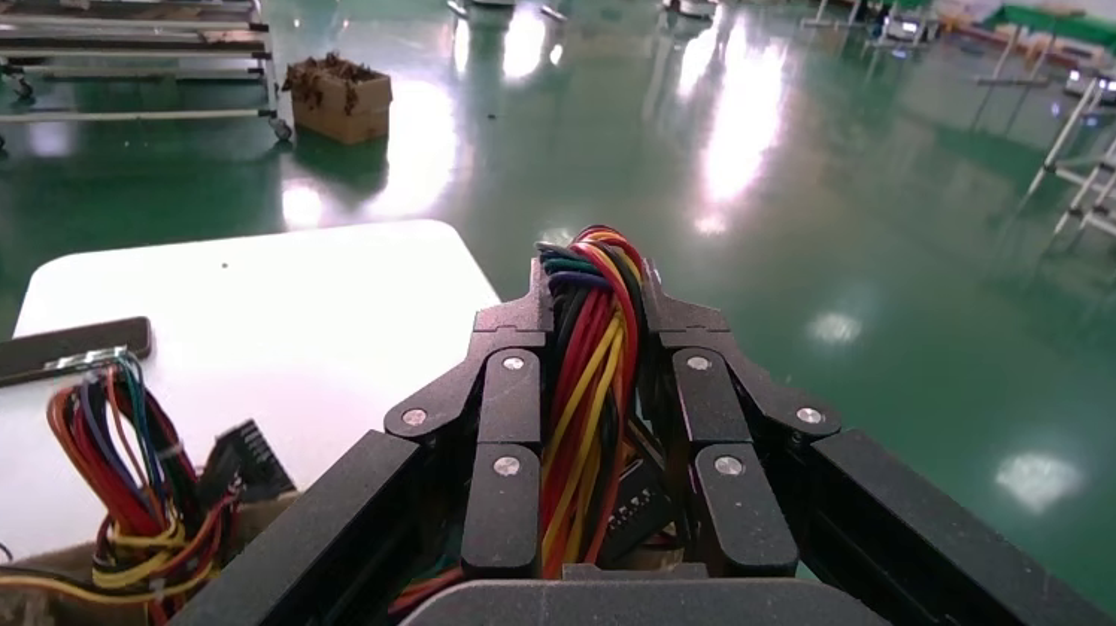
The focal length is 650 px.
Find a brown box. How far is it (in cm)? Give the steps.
Pixel: (339, 105)
Endpoints: (288, 83), (388, 116)
Apparent size = sqrt((388 - 288)**2 + (116 - 83)**2) = 105 px
Real size ~ 47.1 cm
Distance = focal length * real size / apparent size = 650 * 47.1 / 105 = 291.6 cm
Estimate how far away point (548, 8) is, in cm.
599.8
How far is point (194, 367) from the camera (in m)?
0.753
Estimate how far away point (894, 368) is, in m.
2.251
